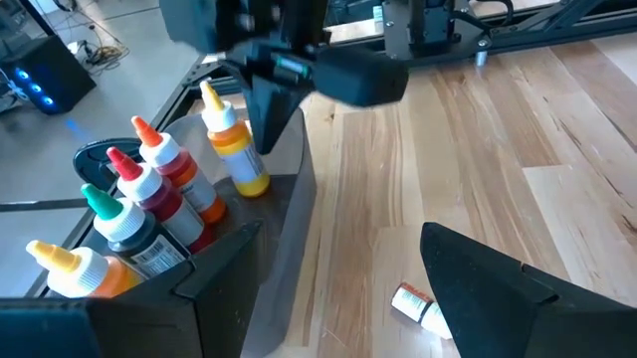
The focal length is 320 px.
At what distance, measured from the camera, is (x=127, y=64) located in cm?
318.6

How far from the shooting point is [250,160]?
292 mm

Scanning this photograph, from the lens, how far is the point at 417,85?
40.5 cm

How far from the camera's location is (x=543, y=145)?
0.294 meters

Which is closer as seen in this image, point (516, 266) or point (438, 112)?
point (516, 266)

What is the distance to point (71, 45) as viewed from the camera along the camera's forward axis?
3.342 metres

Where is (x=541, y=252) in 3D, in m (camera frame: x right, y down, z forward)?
(0.159, 0.050, 0.230)

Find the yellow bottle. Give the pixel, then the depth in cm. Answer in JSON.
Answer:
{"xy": [231, 139], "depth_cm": 27.2}

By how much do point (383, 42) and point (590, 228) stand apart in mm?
349

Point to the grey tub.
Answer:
(284,234)

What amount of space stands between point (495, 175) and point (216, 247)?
0.273m

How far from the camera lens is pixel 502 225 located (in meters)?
0.251

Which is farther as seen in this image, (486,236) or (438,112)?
(438,112)

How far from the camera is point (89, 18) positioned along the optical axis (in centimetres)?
385.7

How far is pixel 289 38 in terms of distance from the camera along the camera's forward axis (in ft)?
0.676

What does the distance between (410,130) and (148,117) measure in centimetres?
243.5

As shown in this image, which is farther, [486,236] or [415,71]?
[415,71]

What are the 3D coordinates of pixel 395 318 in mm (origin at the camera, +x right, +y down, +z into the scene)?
(52, 95, 222)

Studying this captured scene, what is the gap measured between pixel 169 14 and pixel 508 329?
0.682 ft
